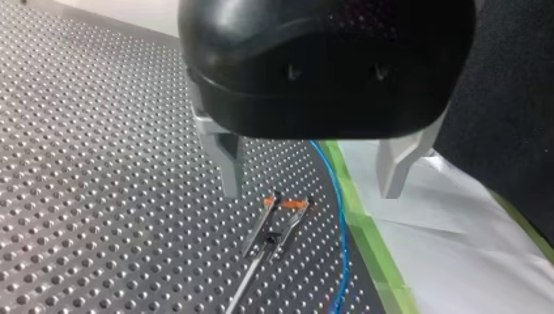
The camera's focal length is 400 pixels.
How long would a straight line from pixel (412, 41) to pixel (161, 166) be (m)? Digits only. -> 0.454
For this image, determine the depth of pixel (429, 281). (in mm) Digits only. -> 523
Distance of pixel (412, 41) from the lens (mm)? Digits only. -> 76
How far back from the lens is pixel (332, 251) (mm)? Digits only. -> 493
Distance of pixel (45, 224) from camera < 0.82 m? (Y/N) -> Y.
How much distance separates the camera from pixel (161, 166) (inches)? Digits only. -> 19.5
